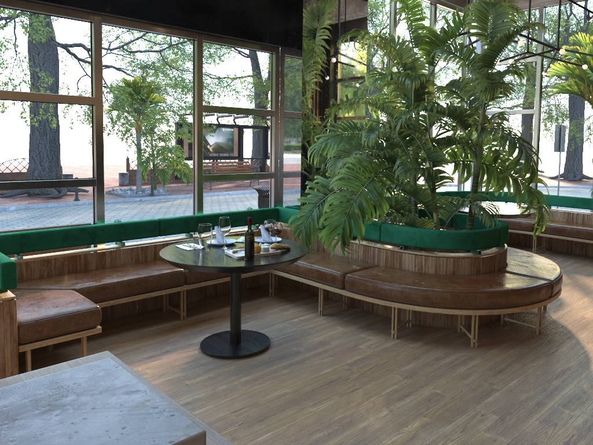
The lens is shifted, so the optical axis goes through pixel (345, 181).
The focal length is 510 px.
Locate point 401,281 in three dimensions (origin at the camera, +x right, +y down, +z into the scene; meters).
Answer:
(0.45, 0.81, 4.15)

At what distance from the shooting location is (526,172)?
4.54 m

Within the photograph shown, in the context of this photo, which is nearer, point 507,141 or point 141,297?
point 141,297

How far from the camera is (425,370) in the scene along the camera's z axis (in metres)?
3.59

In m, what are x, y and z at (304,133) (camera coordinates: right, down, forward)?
(-0.45, -0.52, 5.62)

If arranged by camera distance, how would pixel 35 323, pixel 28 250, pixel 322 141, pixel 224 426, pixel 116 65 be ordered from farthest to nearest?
pixel 322 141, pixel 116 65, pixel 28 250, pixel 35 323, pixel 224 426

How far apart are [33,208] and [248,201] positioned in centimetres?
210

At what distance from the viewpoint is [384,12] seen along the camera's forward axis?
23.2 feet

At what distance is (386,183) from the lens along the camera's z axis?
4949 mm

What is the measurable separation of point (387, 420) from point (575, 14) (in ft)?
22.5

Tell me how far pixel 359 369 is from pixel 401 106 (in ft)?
8.95

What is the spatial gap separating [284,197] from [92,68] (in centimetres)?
235

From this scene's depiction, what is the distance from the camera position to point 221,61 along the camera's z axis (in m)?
5.31

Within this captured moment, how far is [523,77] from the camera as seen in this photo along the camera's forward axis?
5.15m

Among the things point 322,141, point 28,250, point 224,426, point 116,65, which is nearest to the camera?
point 224,426

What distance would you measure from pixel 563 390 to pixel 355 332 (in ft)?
5.40

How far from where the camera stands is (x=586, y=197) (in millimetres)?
7475

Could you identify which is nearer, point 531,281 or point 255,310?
point 531,281

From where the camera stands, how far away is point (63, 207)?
170 inches

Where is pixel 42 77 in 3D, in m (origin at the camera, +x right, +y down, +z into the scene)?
(-2.45, -0.83, 4.15)

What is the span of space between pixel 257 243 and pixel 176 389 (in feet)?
3.96

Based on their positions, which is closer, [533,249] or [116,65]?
[116,65]

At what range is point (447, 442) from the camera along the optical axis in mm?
2730
